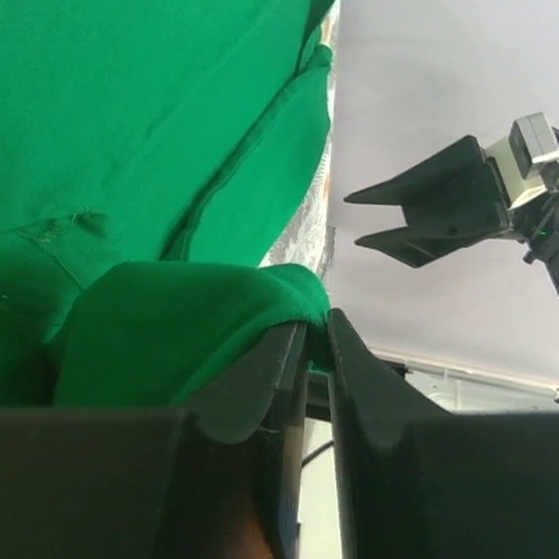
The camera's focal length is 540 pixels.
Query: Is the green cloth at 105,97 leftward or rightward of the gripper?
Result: Left, no doubt.
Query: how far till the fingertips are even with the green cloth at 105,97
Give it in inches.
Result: The green cloth at 105,97: 2.8in.
